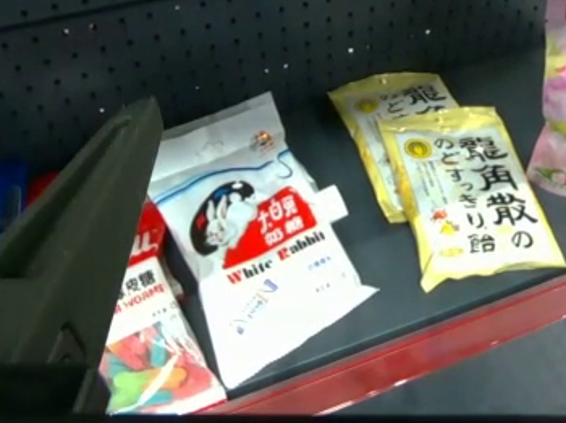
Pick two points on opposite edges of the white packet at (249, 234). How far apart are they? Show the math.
Actual size ≈ 12.0 cm
Endpoints: (189, 266), (316, 199)
Size in the image = √((316 - 189)² + (266 - 199)²) = 144 px
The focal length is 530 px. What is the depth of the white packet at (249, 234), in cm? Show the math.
Depth = focal length · actual size / size in the image = 530 · 12.0 / 144 = 44.2 cm
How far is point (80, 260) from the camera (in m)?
0.086
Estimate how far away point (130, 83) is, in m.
0.516
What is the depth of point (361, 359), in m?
0.424
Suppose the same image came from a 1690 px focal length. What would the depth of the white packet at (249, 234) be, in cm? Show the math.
Depth = focal length · actual size / size in the image = 1690 · 12.0 / 144 = 140.8 cm
